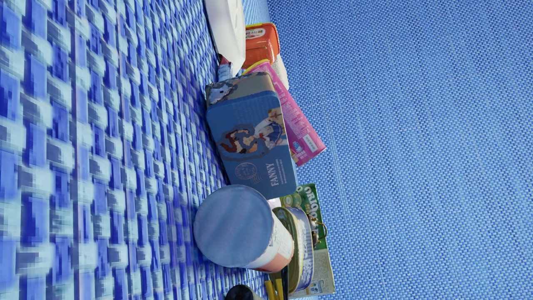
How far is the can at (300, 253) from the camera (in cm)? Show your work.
Edges: (289, 207), (305, 288)
True size across the view ≈ 14.5 cm
Apparent size = √((305 − 289)² + (288 − 207)²) = 83 px
Focal length ≈ 380 px
Depth = focal length × true size / apparent size = 380 × 14.5 / 83 = 66.4 cm
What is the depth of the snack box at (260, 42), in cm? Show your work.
Edges: (246, 25), (246, 68)
True size across the view ≈ 8.9 cm
Apparent size = 68 − 25 = 43 px
Depth = focal length × true size / apparent size = 380 × 8.9 / 43 = 78.7 cm
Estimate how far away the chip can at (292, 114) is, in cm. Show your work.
Edges: (251, 65), (313, 158)
True size across the view ≈ 21.8 cm
Apparent size = √((313 − 251)² + (158 − 65)²) = 112 px
Depth = focal length × true size / apparent size = 380 × 21.8 / 112 = 74.0 cm
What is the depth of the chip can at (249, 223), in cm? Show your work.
Edges: (193, 232), (290, 233)
True size across the view ≈ 10.8 cm
Apparent size = √((290 − 193)² + (233 − 232)²) = 97 px
Depth = focal length × true size / apparent size = 380 × 10.8 / 97 = 42.3 cm
